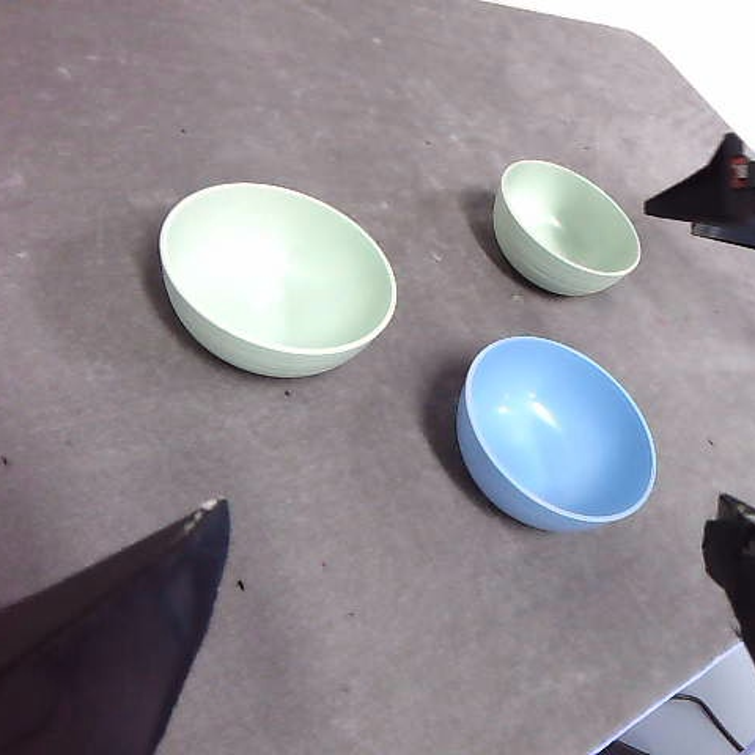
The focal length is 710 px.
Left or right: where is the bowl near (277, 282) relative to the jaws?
left
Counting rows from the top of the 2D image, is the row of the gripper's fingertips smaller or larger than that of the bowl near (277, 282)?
larger
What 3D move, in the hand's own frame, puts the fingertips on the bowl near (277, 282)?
left: 129 mm, down: 34 mm and forward: 350 mm
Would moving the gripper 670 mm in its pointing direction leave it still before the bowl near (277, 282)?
no
